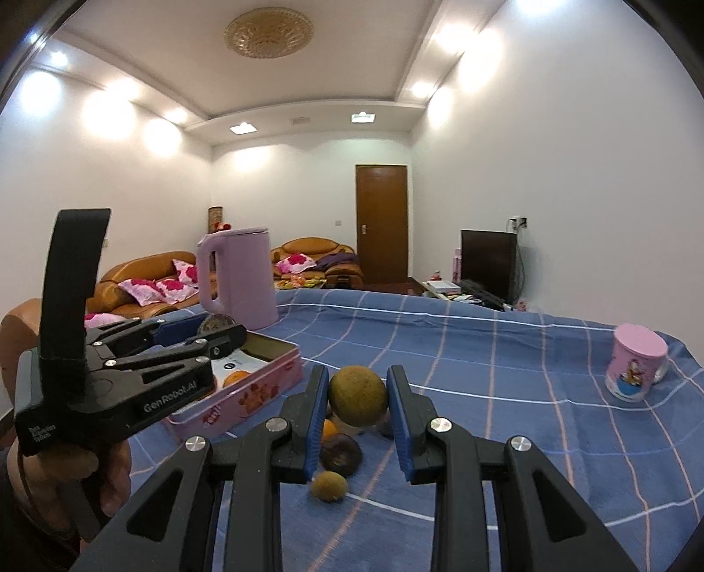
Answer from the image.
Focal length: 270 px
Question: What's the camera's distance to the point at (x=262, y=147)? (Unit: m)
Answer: 3.98

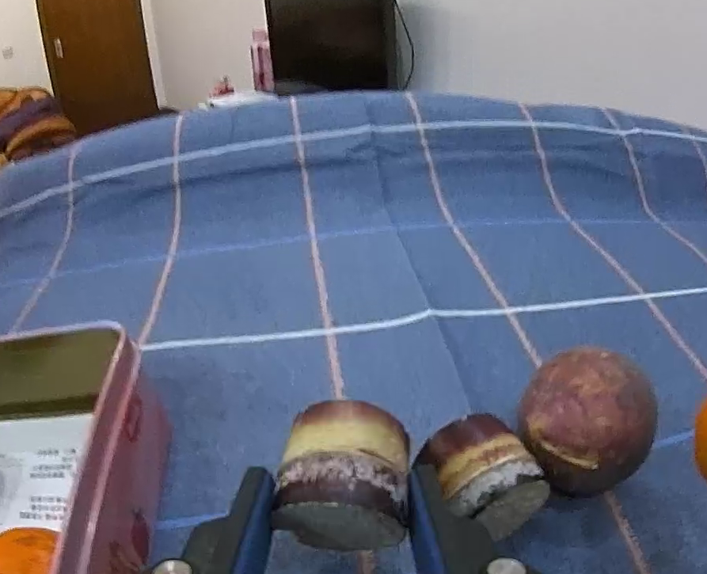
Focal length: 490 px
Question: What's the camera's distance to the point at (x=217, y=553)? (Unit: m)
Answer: 0.08

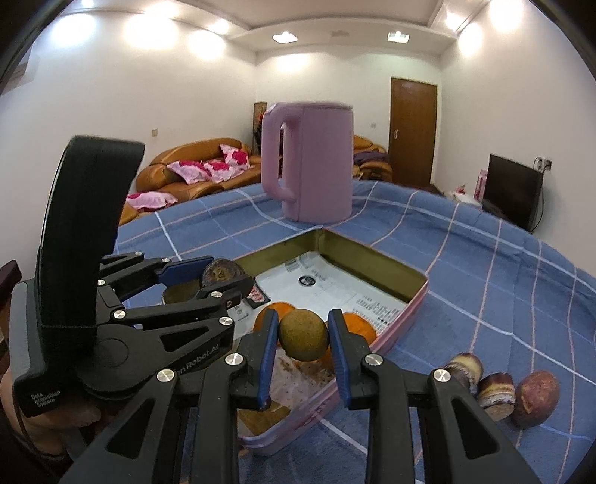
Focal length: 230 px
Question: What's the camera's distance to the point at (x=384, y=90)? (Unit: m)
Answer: 3.26

